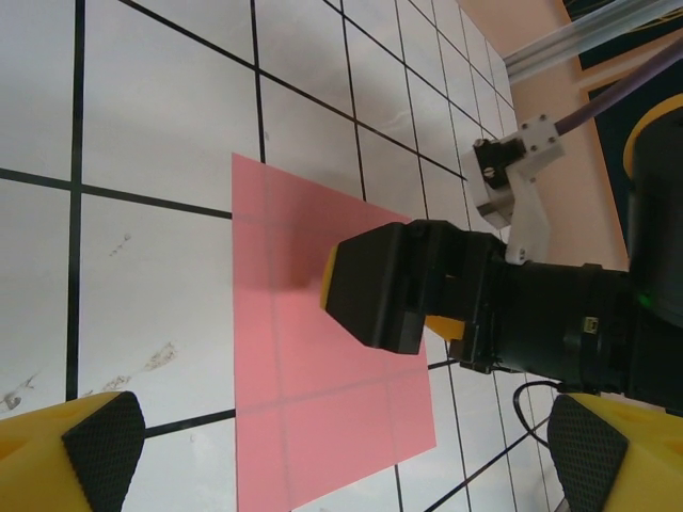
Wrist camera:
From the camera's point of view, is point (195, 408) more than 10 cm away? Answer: Yep
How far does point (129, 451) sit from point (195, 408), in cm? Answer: 10.4 cm
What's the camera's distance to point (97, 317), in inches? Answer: 6.5 in
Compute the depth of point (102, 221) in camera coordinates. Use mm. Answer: 174 mm
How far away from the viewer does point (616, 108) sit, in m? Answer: 0.725 m
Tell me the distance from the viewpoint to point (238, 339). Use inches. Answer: 8.4 in
